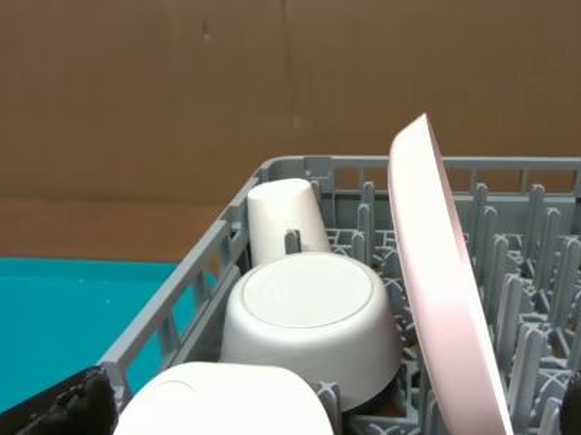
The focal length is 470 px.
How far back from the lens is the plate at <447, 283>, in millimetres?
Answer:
149 millimetres
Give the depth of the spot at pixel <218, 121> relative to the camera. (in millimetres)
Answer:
623 millimetres
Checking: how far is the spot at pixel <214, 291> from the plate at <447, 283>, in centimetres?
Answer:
23 centimetres
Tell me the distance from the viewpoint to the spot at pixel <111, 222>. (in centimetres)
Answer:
65 centimetres
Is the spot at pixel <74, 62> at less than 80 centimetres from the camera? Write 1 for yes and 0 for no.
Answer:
1
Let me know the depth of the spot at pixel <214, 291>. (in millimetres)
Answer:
354 millimetres
